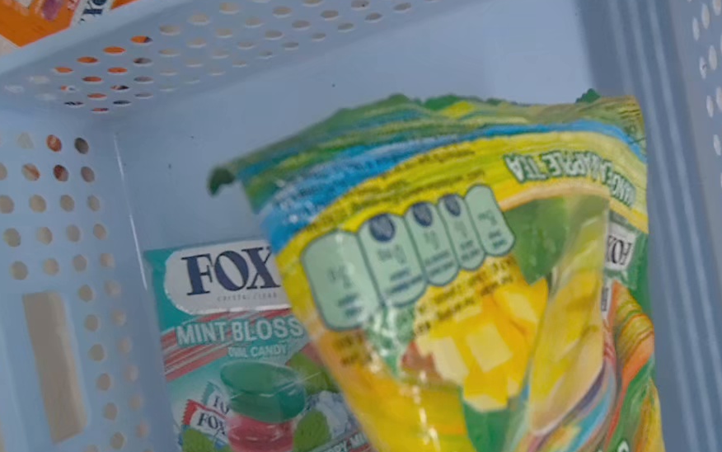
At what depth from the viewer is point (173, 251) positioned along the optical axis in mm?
299

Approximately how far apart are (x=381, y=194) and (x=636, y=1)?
203mm

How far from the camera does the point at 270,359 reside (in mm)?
277

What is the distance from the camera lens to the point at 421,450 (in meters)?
0.078

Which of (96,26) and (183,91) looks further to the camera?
(183,91)

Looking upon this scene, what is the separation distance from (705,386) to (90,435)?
11.21 inches

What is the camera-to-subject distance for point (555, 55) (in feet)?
0.792

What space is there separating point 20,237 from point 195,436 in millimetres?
121

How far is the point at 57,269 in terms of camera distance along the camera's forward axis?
0.942 ft

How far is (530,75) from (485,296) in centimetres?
18.4

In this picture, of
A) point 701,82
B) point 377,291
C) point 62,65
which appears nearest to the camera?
point 377,291

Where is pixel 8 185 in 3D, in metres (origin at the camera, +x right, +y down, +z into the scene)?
(-0.154, -0.016, 0.276)

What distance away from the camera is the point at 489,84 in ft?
0.833

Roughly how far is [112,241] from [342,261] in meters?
0.266

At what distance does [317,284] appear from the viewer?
8.1 cm

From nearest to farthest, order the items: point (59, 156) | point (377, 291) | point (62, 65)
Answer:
point (377, 291)
point (62, 65)
point (59, 156)

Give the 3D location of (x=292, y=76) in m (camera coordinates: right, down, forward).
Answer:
(-0.032, -0.070, 0.290)

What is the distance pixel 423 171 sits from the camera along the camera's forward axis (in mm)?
92

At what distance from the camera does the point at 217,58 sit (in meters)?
0.265

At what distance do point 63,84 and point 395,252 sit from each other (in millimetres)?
238

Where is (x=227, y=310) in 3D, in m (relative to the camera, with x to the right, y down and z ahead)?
(-0.063, 0.040, 0.286)

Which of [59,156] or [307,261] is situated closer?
[307,261]

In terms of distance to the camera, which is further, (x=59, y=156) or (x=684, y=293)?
(x=59, y=156)
